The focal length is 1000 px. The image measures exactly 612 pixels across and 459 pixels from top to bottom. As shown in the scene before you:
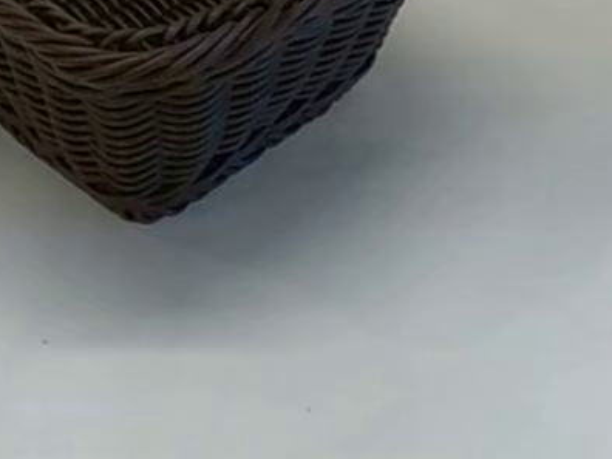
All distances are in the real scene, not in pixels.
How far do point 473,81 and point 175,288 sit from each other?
16.8 centimetres

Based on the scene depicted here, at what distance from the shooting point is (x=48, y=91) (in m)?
0.32

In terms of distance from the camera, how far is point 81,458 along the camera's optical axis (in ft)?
0.96

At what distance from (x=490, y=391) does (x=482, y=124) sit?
5.10 inches

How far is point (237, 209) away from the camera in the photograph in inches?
14.54

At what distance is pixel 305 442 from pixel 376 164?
0.412 feet

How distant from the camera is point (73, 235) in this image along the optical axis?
1.160 feet

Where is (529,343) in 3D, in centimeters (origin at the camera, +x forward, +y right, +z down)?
(33.7, 6.9, 3.5)

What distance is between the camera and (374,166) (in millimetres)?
391

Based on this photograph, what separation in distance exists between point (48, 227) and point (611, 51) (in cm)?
25.8

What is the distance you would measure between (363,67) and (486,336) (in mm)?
122

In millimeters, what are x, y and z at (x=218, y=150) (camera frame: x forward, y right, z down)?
(349, -31, -28)

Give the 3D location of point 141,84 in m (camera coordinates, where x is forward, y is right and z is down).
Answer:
(0.285, -0.048, -0.042)

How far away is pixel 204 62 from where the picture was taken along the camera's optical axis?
290 millimetres

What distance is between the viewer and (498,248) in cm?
36.5

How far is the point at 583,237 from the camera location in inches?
14.65

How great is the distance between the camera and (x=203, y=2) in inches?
17.36
